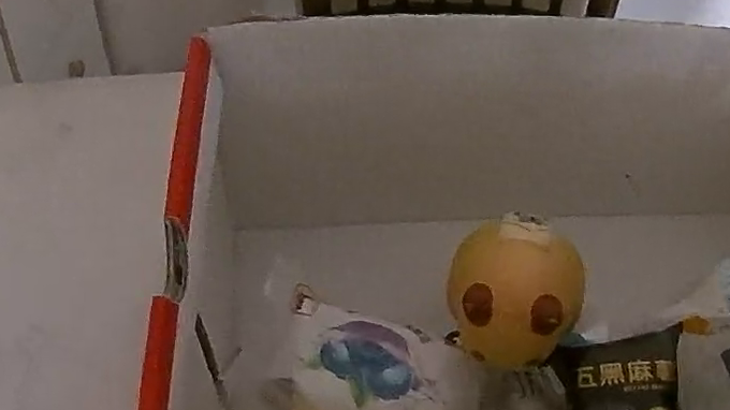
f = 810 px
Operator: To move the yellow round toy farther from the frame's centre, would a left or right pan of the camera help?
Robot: left
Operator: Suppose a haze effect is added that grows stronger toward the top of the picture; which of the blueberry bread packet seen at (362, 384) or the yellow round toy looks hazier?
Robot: the yellow round toy
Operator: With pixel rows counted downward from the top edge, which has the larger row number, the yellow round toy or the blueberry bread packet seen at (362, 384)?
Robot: the blueberry bread packet
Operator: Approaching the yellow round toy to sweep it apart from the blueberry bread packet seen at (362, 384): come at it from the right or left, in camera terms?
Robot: left
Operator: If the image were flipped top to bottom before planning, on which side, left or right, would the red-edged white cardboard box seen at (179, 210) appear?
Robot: left
